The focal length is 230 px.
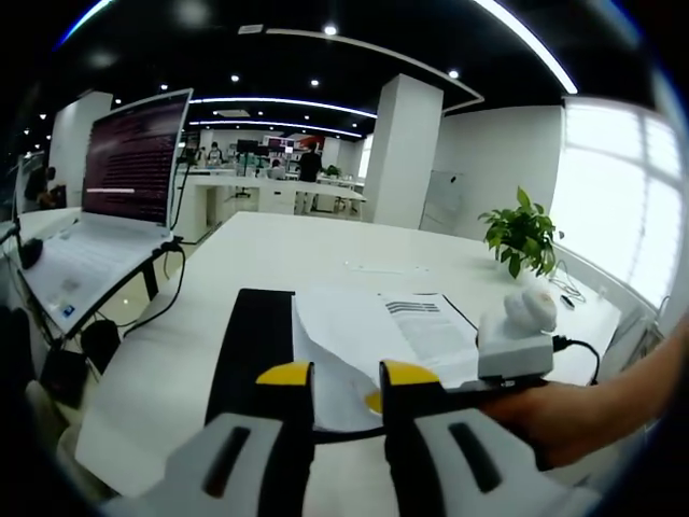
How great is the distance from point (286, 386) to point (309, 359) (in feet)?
0.768

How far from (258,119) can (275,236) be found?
6.171 m

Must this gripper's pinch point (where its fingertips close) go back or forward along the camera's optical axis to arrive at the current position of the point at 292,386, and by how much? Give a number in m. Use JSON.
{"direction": "back", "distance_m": 0.030}

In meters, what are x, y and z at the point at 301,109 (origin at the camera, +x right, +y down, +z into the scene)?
(-1.243, -4.092, 5.175)

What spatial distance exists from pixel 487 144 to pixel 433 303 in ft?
10.725

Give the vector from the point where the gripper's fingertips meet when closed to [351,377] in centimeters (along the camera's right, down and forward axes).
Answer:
(0.2, 10.3, 16.2)

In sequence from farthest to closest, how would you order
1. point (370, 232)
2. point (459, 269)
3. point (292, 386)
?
1. point (370, 232)
2. point (459, 269)
3. point (292, 386)

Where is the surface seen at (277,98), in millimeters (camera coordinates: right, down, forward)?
(-1513, -3453, 3844)

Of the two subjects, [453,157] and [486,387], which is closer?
[486,387]

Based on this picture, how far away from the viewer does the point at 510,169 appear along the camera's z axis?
2183 mm

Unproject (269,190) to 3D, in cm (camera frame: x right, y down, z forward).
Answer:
(-81.9, -72.0, 222.3)

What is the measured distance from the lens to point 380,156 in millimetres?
2812

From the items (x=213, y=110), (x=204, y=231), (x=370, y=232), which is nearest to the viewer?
(x=370, y=232)

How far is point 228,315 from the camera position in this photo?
0.352m

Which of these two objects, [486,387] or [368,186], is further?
[368,186]

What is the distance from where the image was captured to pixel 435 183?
3.472m

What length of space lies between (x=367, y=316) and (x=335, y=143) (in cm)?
632.7

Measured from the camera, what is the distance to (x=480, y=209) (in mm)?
2704

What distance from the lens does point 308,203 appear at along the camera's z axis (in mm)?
4699

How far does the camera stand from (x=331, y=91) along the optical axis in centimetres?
375.7

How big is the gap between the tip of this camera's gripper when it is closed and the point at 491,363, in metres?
0.107

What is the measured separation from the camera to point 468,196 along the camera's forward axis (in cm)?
292.5

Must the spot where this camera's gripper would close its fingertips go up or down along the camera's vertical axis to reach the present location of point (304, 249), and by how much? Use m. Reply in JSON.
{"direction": "up", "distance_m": 0.087}

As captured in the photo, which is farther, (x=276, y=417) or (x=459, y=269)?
(x=459, y=269)

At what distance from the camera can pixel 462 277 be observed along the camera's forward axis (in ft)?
2.324

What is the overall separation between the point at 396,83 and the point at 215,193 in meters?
2.961

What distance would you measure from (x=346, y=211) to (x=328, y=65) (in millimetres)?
3139
